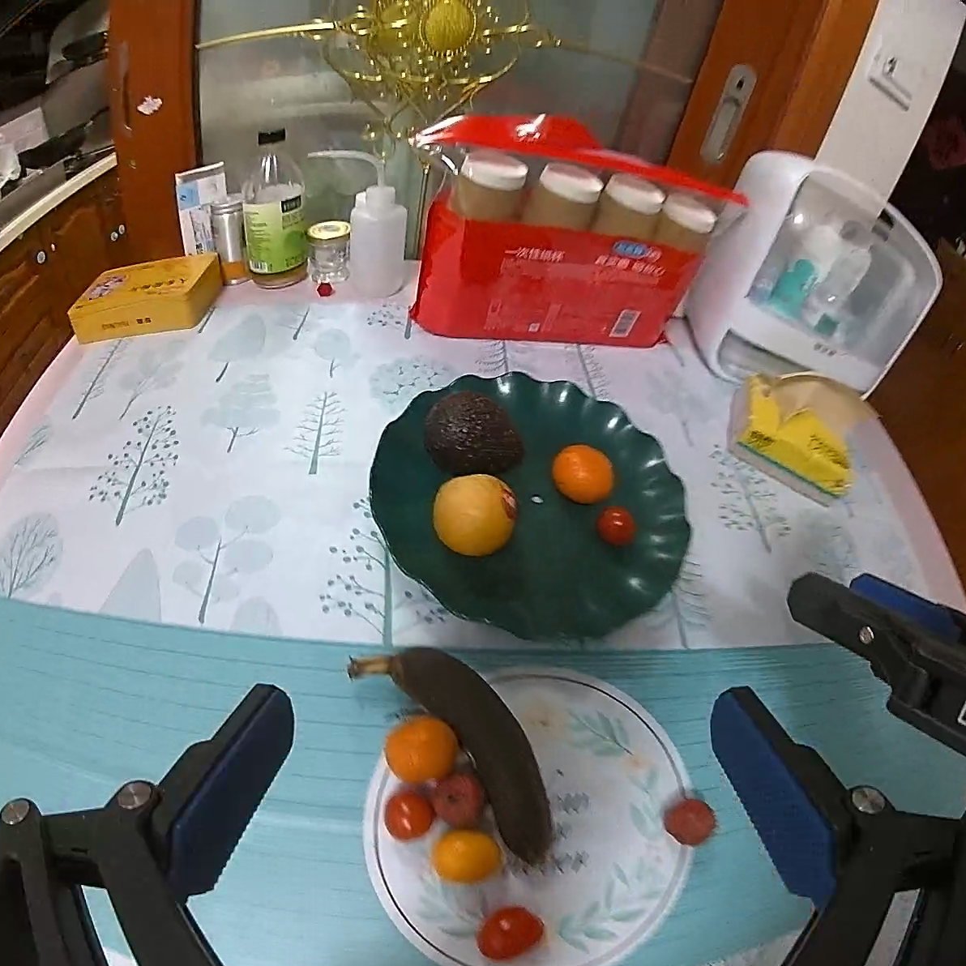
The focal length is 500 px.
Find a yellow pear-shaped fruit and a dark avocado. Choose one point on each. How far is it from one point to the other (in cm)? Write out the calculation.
Yellow pear-shaped fruit: pixel (474, 514), depth ≈ 30.5 cm
Dark avocado: pixel (469, 433), depth ≈ 33.2 cm
Gap in the image plane ≈ 5.7 cm
Depth gap = 33.2 - 30.5 = 2.7 cm
Straight-line distance = sqrt(gap in the image plane^2 + depth gap^2) = sqrt(5.7^2 + 2.7^2) = 6.3 cm
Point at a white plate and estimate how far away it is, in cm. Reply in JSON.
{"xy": [613, 876], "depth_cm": 24.5}
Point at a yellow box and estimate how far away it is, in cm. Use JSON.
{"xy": [164, 294], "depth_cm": 39.1}
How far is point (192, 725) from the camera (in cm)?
24.7
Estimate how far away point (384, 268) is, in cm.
47.2
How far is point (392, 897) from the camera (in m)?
0.221
